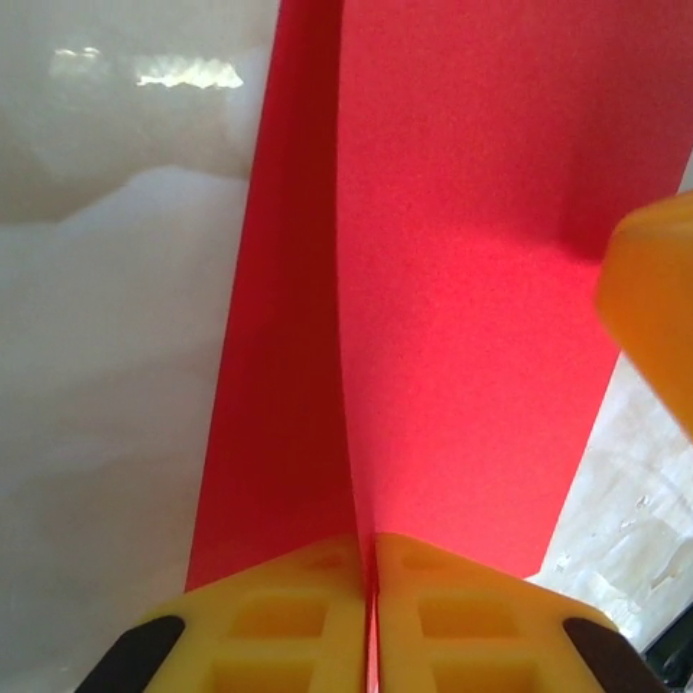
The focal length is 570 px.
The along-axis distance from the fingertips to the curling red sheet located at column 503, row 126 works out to 0.9 in.
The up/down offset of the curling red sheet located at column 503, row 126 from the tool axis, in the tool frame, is 2.6 in up.
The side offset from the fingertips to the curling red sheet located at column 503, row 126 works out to 0.7 in to the right.
